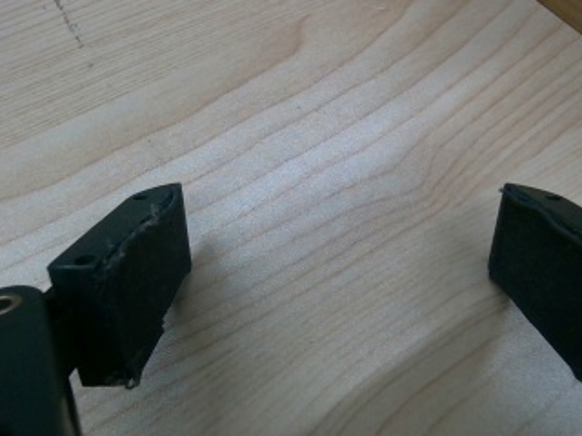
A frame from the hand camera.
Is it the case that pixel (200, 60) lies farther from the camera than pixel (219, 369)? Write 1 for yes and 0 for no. 1
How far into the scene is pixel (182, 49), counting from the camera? 13.3 centimetres
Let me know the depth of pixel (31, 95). 12.8 centimetres
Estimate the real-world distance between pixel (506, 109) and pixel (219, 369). 11.0 centimetres
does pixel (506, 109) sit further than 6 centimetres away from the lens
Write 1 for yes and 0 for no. 1
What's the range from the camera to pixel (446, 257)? 9.9 centimetres
